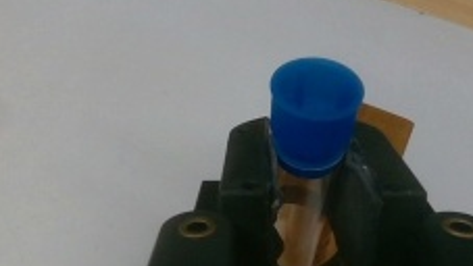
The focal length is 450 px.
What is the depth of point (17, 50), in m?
0.266
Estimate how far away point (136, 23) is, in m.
0.285
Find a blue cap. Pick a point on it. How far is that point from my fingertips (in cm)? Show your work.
Where the fingertips would meet: pixel (293, 160), depth ≈ 11.2 cm
Blue cap: pixel (315, 86), depth ≈ 7.2 cm
Forward = object depth − fingertip depth = 7.2 − 11.2 = -4.0 cm
Right of the fingertips ≈ 0.0 cm
Down from the fingertips ≈ -1.4 cm
Straight-line distance = √(forward² + right² + down²) = √((-4.0)² + 0.0² + (-1.4)²) = 4.2 cm
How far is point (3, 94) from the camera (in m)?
0.244
